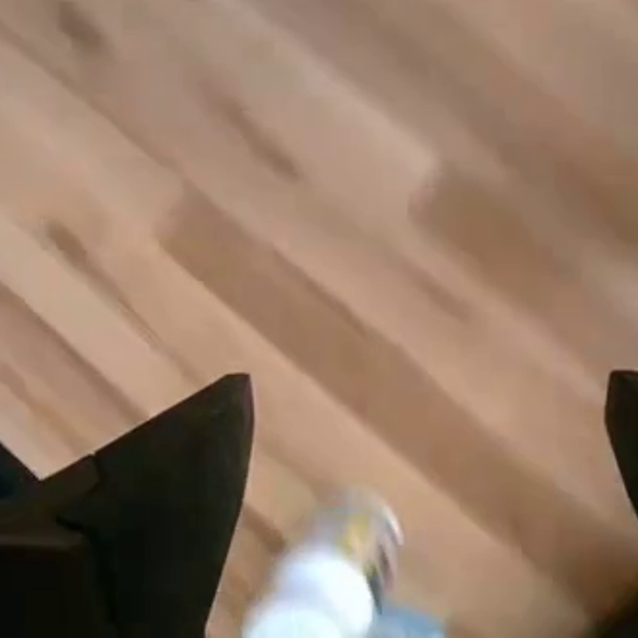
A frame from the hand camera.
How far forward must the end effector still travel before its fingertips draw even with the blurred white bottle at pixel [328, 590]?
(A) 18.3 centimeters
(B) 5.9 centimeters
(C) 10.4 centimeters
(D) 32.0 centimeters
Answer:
(C)
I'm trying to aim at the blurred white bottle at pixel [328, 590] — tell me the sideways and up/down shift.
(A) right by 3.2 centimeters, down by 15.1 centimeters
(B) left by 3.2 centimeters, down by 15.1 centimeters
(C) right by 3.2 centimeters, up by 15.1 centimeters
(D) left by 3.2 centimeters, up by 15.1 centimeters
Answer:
(B)
